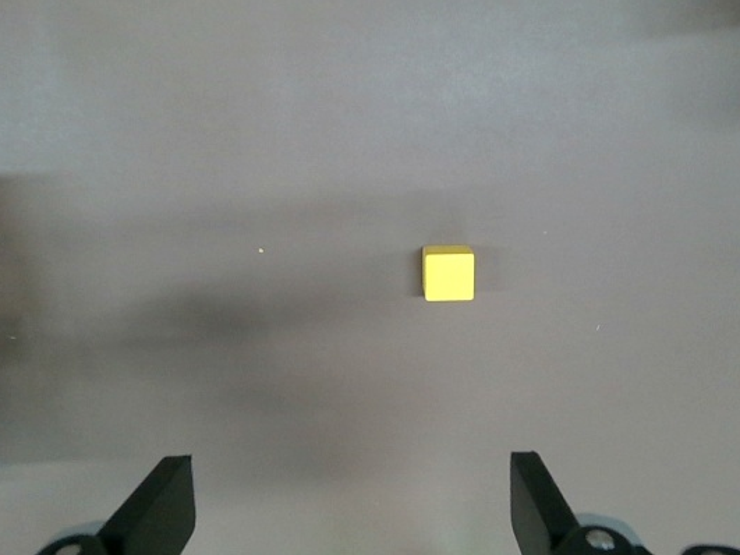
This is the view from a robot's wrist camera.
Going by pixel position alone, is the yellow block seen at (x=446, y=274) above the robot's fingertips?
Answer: Yes.
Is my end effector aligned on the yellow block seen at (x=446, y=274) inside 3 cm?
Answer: no
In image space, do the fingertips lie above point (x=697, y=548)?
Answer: Yes.
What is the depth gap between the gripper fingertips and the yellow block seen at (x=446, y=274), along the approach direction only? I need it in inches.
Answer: Still 15.4 in.
